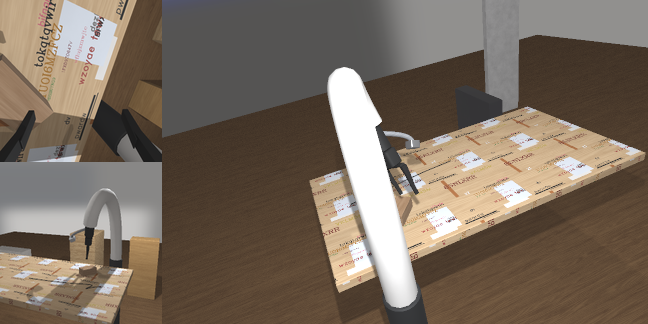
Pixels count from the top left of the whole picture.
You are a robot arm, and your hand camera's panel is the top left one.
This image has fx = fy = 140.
1. Check if pixel (7, 41) is closer to camera than pixel (96, 146). Return a boolean.
true
2. Compute the norm of the vector from the block near (6, 93) to pixel (26, 110).
~32 millimeters
3. For this image, determine the depth of pixel (58, 122).
~246 millimeters
4. Say whether pixel (93, 149) sits closer to the lens than the block near (6, 93) does. Return a boolean.
false
5. Compute the depth of pixel (135, 99) in camera coordinates.
~1495 millimeters
6. distance camera pixel (38, 45)
~188 millimeters
7. Report the depth value at pixel (26, 110).
~171 millimeters
8. Estimate the true distance between pixel (96, 146) and pixel (135, 99).
~706 millimeters
